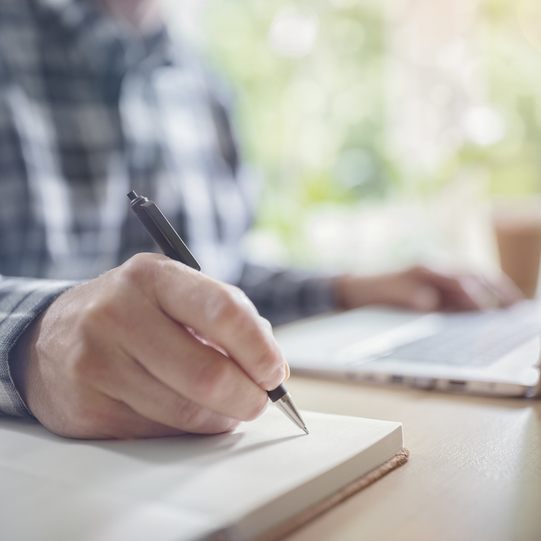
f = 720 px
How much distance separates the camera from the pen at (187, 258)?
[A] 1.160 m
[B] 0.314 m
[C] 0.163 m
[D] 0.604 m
[B] 0.314 m
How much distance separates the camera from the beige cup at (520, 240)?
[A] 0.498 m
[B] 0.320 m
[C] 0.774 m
[C] 0.774 m
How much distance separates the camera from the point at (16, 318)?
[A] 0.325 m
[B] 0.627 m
[A] 0.325 m
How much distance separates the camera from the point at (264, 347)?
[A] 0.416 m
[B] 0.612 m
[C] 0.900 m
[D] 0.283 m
[D] 0.283 m
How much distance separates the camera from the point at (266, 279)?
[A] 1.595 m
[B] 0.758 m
[B] 0.758 m
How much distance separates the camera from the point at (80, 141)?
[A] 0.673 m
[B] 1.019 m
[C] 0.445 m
[A] 0.673 m
